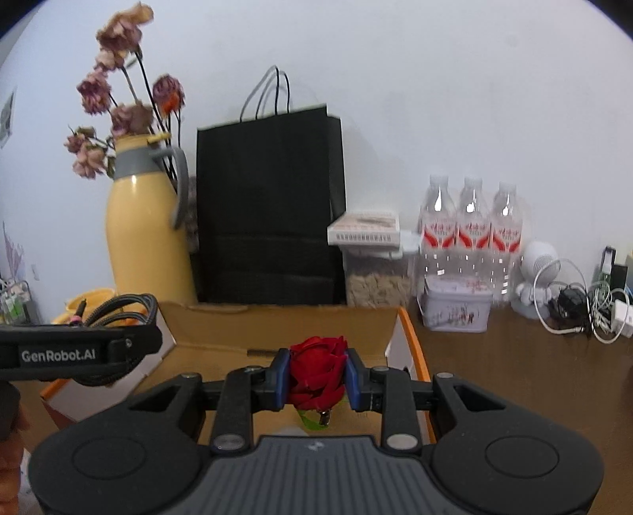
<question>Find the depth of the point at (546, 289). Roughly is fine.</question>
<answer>Around 41 cm</answer>
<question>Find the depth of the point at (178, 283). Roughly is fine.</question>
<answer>Around 42 cm</answer>
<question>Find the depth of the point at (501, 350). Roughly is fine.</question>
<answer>Around 34 cm</answer>
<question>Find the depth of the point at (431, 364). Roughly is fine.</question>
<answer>Around 33 cm</answer>
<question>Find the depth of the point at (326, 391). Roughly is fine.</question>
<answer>Around 12 cm</answer>
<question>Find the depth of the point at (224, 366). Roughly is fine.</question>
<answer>Around 34 cm</answer>
